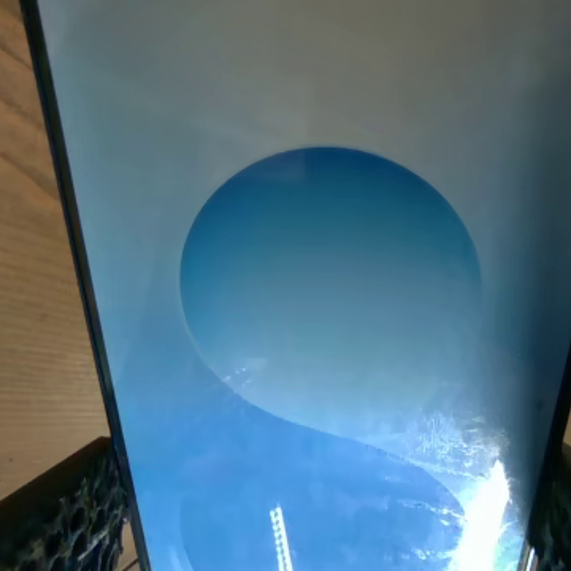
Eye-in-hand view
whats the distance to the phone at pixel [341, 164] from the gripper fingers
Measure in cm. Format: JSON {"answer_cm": 5.6}
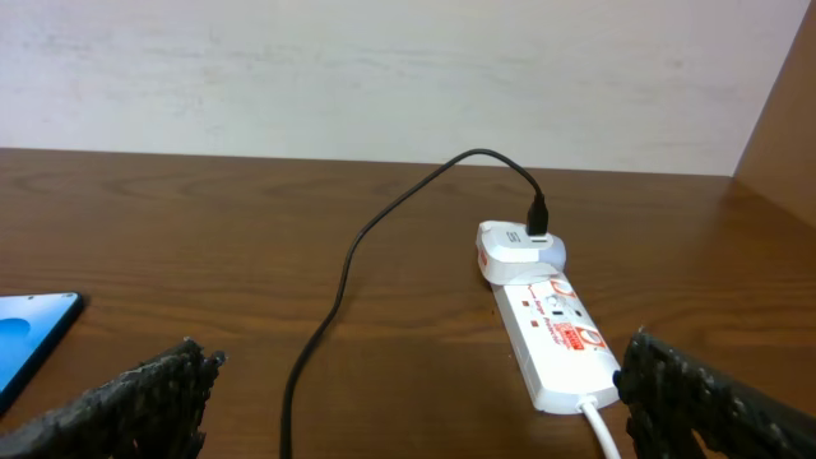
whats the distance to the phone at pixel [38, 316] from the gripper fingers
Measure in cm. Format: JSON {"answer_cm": 35.3}
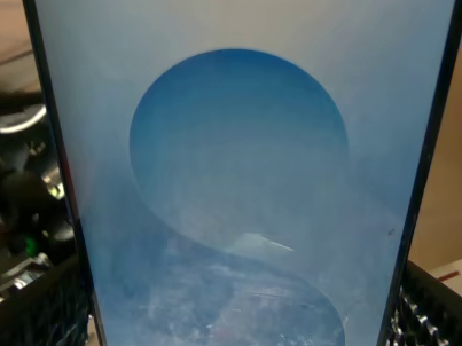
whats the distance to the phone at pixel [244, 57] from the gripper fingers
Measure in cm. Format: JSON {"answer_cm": 5.7}
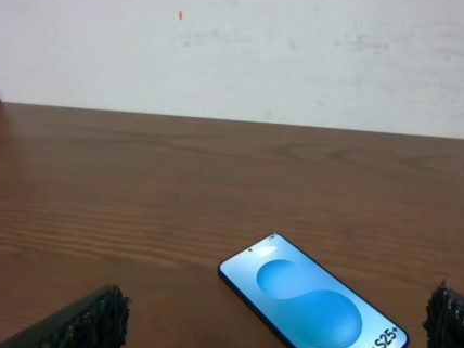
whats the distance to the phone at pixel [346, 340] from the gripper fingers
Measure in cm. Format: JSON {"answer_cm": 19.1}
